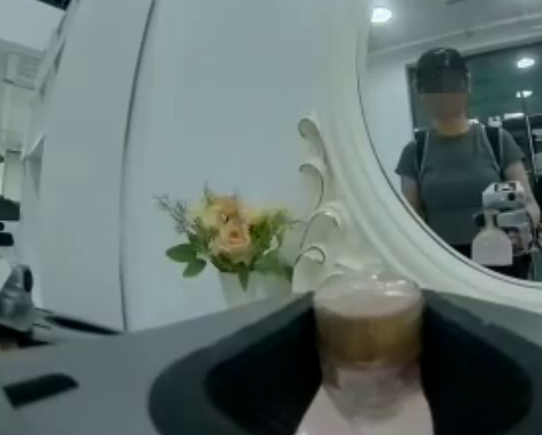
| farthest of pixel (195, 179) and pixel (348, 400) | pixel (195, 179) |
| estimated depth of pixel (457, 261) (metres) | 0.272 |
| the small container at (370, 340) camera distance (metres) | 0.097 |
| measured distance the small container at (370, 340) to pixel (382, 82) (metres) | 0.347 |
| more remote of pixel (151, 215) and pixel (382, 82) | pixel (151, 215) |
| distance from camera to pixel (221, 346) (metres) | 0.082 |
